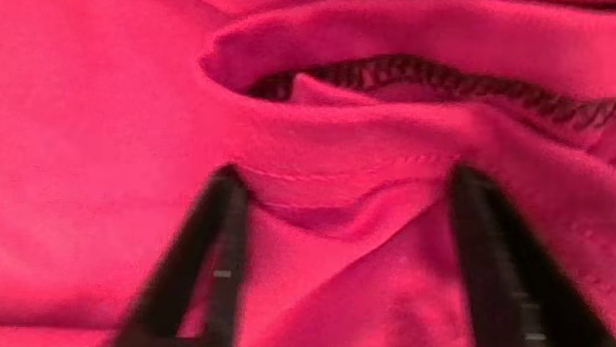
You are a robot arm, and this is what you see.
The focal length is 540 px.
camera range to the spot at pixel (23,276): 13.6cm.
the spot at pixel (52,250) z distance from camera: 13.6cm.
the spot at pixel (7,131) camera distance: 13.1cm.
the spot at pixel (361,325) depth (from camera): 13.4cm.
